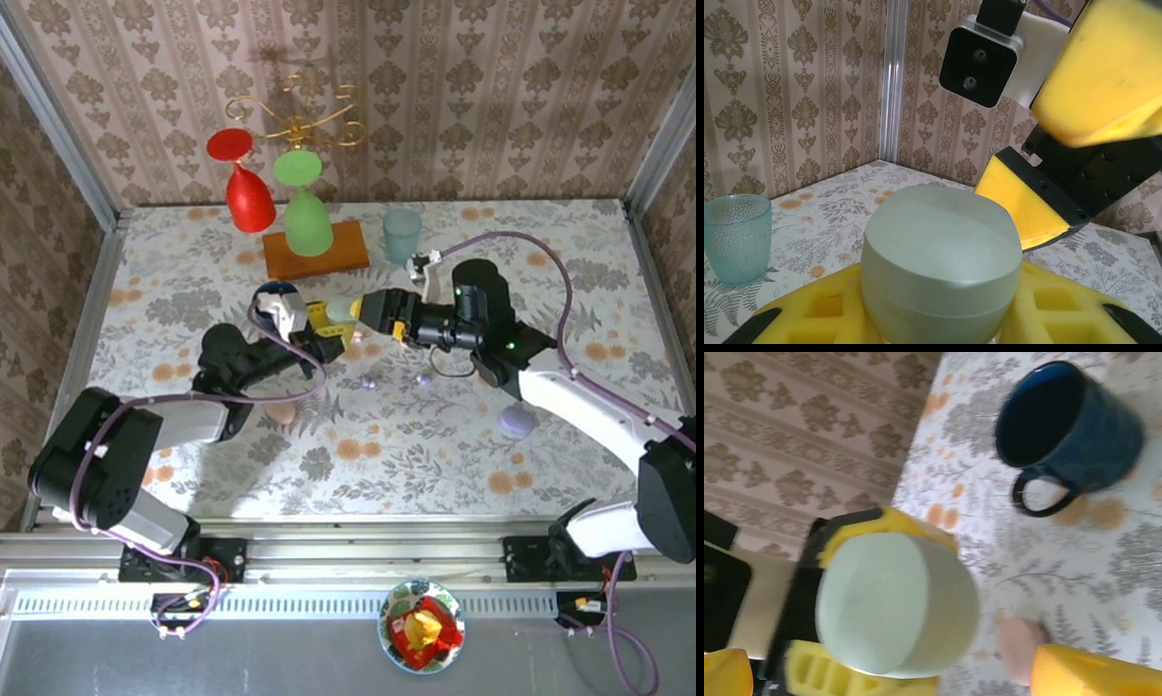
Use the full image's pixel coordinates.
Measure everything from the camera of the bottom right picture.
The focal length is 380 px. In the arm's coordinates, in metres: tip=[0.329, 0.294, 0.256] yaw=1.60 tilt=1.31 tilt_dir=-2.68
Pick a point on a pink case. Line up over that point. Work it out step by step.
Pink case: at (1018, 650)
Spot straight below the gripper: (891, 665)
Offset right in the picture ≈ -0.137 m (as if seen from straight overhead; perspective puts the point's pixel right of the landing spot)
Offset up in the picture ≈ 0.075 m
Picture right, in the arm's axes = (cos(yaw), sin(yaw)) = (cos(1.60), sin(1.60)) = (-0.029, 1.000)
Picture up, in the arm's axes = (-sin(yaw), cos(yaw)) = (-1.000, -0.029)
Move = offset right * picture right + offset up * picture up = -0.137 * (-0.029, 1.000) + 0.075 * (-1.000, -0.029) = (-0.071, -0.139) m
New position = tip + move = (0.329, 0.294) + (-0.071, -0.139) = (0.258, 0.155) m
Distance to move = sqrt((-0.071)^2 + (-0.139)^2) = 0.156 m
Lined up to begin with (within 0.02 m)? 0.156 >= 0.02, so no
